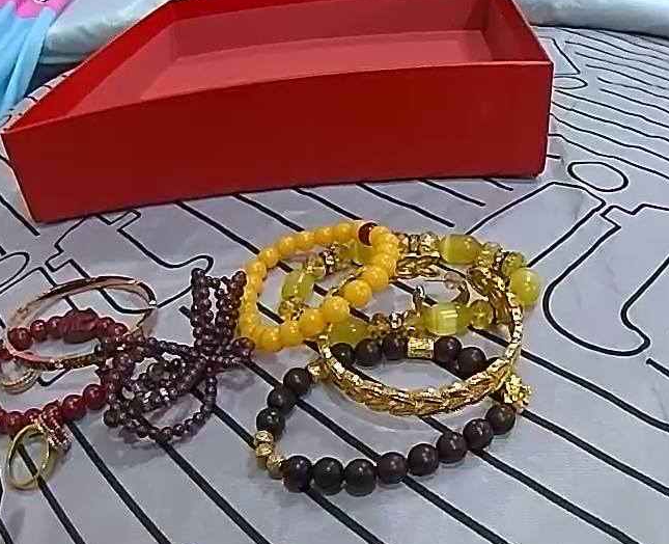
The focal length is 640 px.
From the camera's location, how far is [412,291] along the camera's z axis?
21.2cm

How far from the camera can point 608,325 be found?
18.6 cm

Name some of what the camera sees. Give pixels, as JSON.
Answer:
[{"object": "yellow bead bracelet", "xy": [316, 292]}, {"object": "gold chain bracelet", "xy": [420, 390]}, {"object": "dark bead bracelet", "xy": [365, 470]}]

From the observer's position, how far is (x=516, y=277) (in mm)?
200

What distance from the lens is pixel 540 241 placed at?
0.23 m

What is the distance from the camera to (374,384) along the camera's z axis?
0.17 m

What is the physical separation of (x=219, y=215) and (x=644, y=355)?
0.17 meters

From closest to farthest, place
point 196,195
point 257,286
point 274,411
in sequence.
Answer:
point 274,411 < point 257,286 < point 196,195

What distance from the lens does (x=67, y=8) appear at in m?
0.57

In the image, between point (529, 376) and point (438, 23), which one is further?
point (438, 23)

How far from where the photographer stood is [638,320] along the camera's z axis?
186 mm

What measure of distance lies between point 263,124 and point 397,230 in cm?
7.2

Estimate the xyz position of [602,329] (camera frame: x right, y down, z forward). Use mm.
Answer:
(82, 17, 184)

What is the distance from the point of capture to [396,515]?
0.15 meters

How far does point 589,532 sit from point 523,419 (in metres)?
0.04

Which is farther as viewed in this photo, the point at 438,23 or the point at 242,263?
the point at 438,23

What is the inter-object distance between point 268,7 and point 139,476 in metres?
0.38

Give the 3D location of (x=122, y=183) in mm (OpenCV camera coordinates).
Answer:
(-96, -42, 278)
